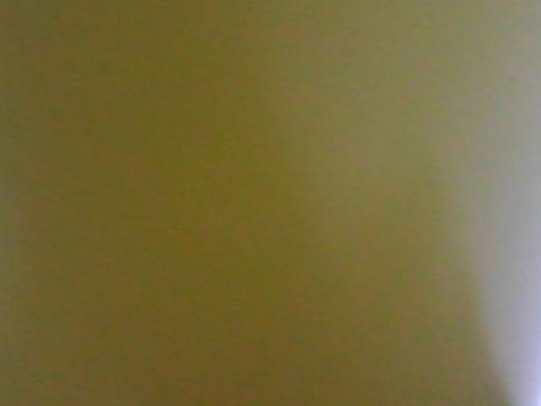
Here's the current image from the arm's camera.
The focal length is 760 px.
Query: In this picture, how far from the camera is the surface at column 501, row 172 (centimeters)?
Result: 17.2 centimeters
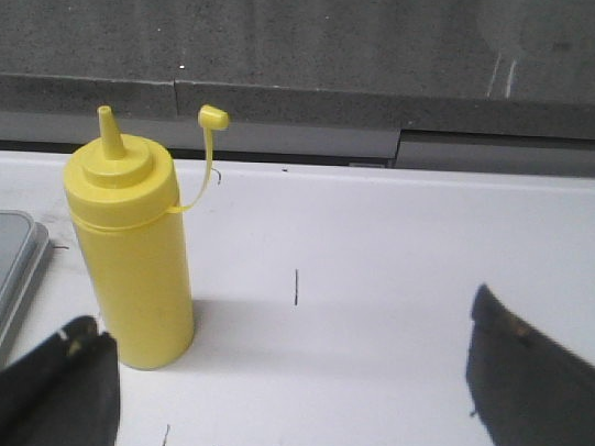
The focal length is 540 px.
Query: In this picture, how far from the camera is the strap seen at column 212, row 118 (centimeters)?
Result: 24.5 centimeters
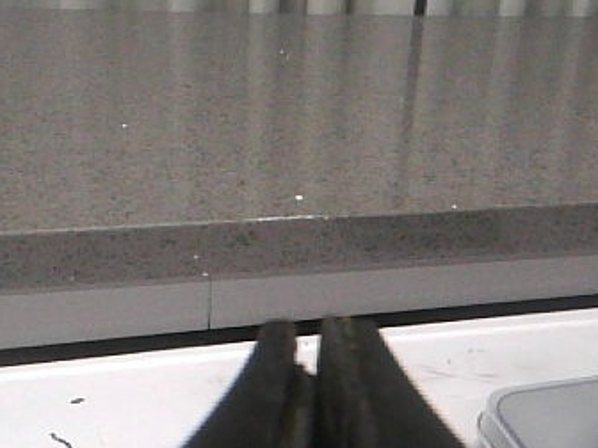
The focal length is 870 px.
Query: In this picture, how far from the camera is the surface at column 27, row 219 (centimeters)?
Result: 55.6 centimeters
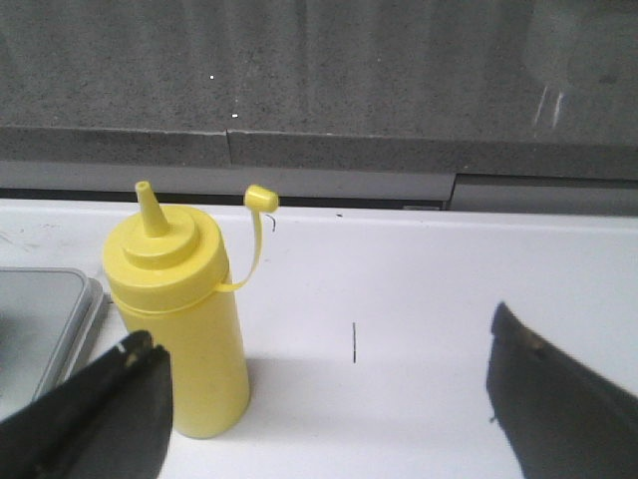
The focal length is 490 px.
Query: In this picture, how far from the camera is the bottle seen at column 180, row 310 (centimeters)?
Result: 24.8 centimeters
